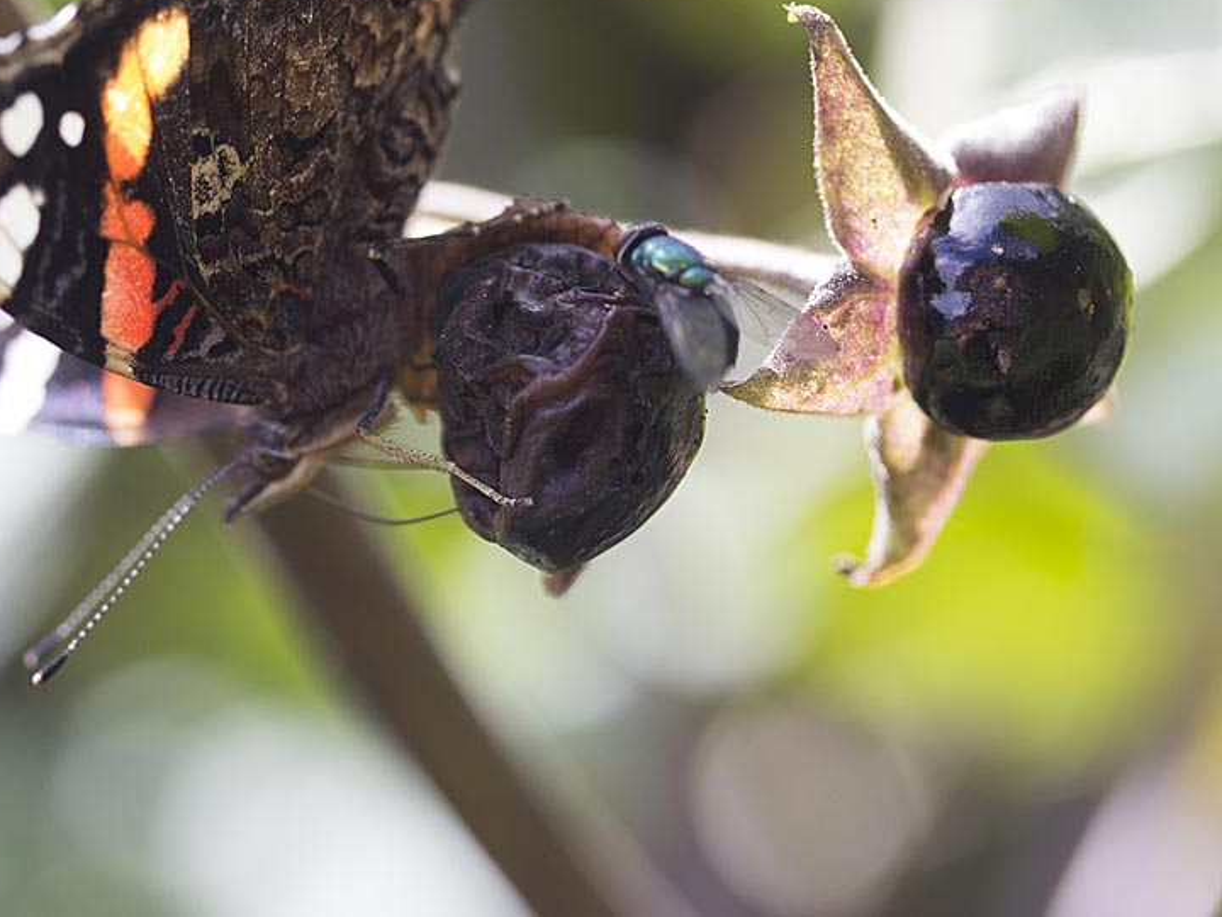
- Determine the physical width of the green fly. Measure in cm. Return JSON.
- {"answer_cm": 0.5}
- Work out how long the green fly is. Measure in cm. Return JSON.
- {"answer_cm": 1.3}
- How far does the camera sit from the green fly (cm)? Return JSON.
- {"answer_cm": 15.5}
